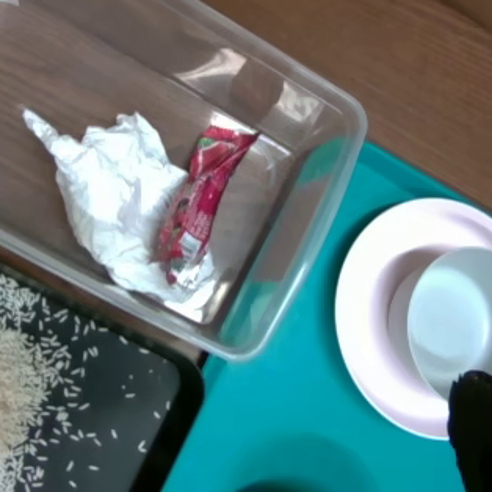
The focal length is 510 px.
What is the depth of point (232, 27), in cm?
32.4
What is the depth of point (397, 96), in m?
0.46
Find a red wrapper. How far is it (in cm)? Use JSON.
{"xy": [224, 144], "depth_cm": 39.7}
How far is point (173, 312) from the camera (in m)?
0.38
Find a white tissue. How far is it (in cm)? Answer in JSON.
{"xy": [119, 179], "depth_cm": 34.6}
